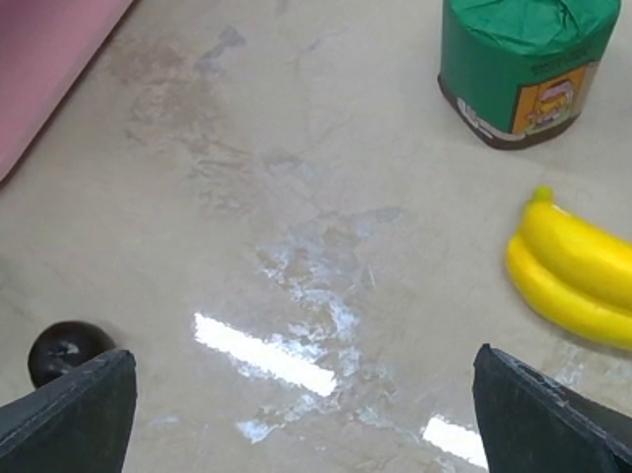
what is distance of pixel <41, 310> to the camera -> 52 centimetres
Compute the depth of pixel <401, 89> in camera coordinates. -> 55 centimetres
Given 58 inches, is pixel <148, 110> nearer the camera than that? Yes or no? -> Yes
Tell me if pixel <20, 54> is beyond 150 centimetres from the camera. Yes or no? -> No
